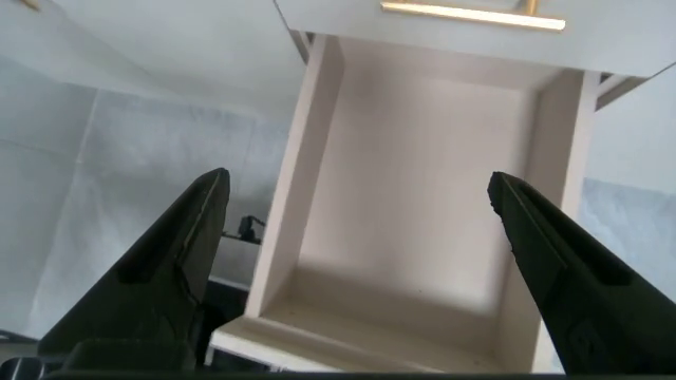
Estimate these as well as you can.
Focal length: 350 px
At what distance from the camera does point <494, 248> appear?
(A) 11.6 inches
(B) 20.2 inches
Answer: (B)
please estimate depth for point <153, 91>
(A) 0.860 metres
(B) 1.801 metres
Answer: (A)
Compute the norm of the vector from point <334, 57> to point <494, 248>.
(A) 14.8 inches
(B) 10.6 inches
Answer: (A)
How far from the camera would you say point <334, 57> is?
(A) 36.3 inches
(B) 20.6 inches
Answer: (B)
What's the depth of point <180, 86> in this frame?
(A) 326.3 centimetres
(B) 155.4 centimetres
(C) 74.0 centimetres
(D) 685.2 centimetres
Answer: (C)
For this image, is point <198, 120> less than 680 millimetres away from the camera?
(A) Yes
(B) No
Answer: (B)
